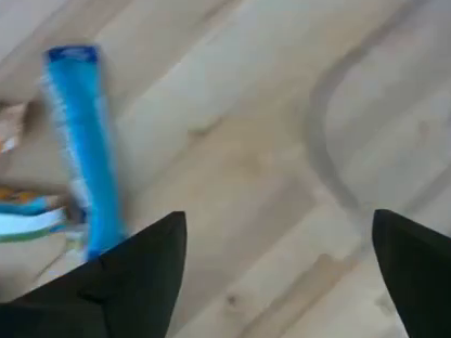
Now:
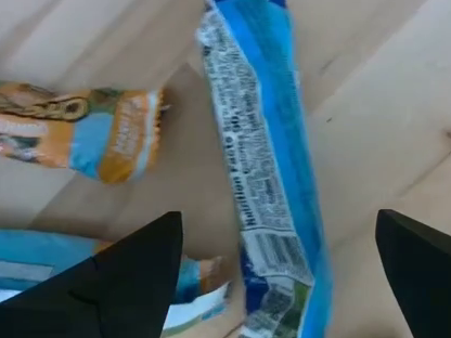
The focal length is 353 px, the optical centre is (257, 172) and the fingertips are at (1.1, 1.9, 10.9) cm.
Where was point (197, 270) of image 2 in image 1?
[46, 200]
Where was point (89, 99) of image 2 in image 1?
out of view
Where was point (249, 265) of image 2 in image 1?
[80, 200]
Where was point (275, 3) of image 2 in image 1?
[87, 62]
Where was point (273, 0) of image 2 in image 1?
[88, 60]
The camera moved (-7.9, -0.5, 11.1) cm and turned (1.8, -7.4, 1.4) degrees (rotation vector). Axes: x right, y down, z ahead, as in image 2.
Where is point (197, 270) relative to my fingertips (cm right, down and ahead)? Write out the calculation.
Same point in image 1: (46, 200)
Lens distortion: small
Without the rotation = (46, 200) rotated by (-1.8, 7.4, -1.4) degrees = (104, 213)
Disparity in x = 104 - 197 = -93 px
Pixels from centre = 104 - 257 = -153 px
Depth = (focal length * move right - pixels from centre * move ahead) / disparity = (353 * (-7.9) - (-153) * 11.1) / (-93) = (-2788.7 - (-1698.3)) / (-93) = -1090.4 / (-93) = 11.7 cm
Right of the camera = (x - centre x) * depth / focal length = (197 - 257) * 11.7 / 353 = -2.0 cm
Down from the camera = (y - centre y) * depth / focal length = (270 - 172) * 11.7 / 353 = 3.2 cm
From the fingertips = (right, down, depth) - fingertips = (-2.0, 3.2, 11.7) - (1.1, 1.9, 10.9) = (-3.1, 1.3, 0.8) cm
Would closing now pinch that exact spot? maybe
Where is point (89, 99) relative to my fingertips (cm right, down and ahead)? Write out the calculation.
Same point in image 1: out of view, so can't triangulate
Estimated depth ≈ 10.6 cm
Right of the camera = (x - centre x) * depth / focal length = (89 - 257) * 10.6 / 353 = -5.0 cm
Down from the camera = (y - centre y) * depth / focal length = (99 - 172) * 10.6 / 353 = -2.2 cm
From the fingertips = (right, down, depth) - fingertips = (-5.0, -2.2, 10.6) - (1.1, 1.9, 10.9) = (-6.1, -4.1, -0.3) cm
Would closing now pinch that exact spot? no
